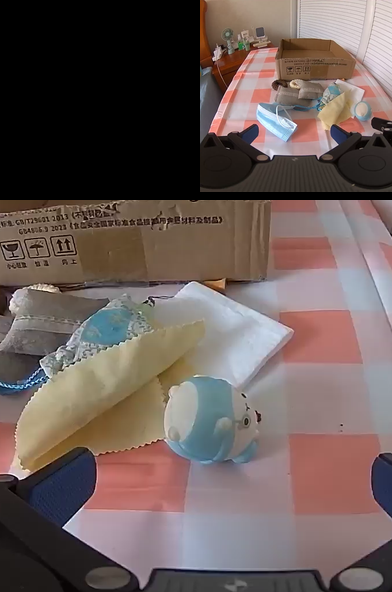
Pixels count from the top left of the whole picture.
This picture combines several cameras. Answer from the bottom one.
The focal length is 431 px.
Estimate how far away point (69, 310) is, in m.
0.30
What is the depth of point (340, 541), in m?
0.20
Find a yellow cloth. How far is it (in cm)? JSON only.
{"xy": [100, 392], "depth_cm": 23.9}
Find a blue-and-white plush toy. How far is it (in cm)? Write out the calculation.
Location: (213, 421)
Edge pixels: (164, 413), (259, 427)
Size in pixels = sqrt((259 - 164)^2 + (427 - 413)^2) = 96 px
Real size ≈ 5.1 cm
Distance from the camera = focal length * real size / size in pixels = 431 * 5.1 / 96 = 22.9 cm
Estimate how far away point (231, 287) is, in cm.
35.5
